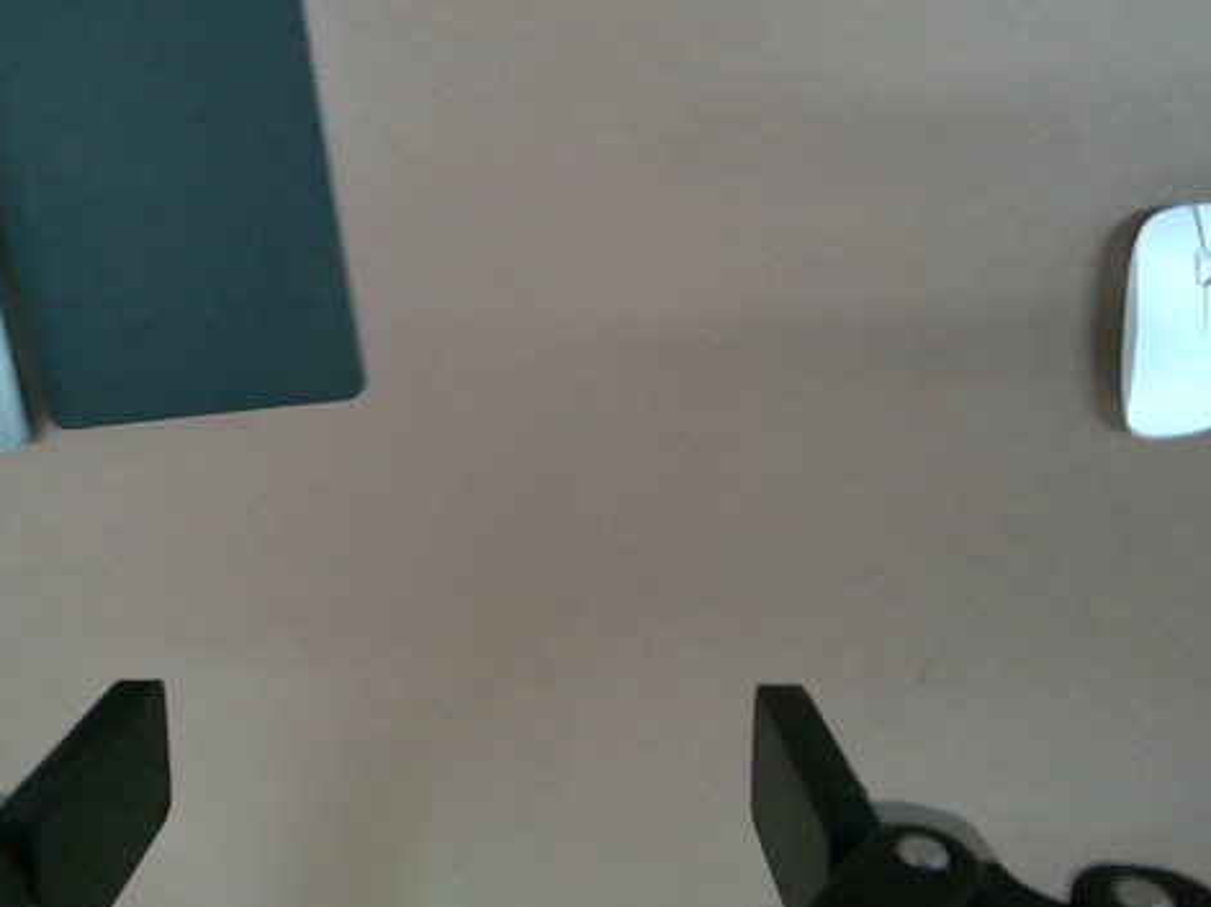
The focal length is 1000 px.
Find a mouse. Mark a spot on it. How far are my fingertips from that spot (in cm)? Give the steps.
Where the fingertips would meet: pixel (459, 737), depth: about 16.4 cm
Mouse: pixel (1196, 314), depth: about 45.2 cm
Ahead = object depth - fingertip depth = 45.2 - 16.4 = 28.8 cm
Right of the fingertips: about 31.9 cm
Down from the fingertips: about -8.3 cm
Straight-line distance = sqrt(ahead^2 + right^2 + down^2) = sqrt(28.8^2 + 31.9^2 + (-8.3)^2) = 43.8 cm
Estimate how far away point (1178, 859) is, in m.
0.568
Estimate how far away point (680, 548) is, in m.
0.514
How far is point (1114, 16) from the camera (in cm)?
43.8
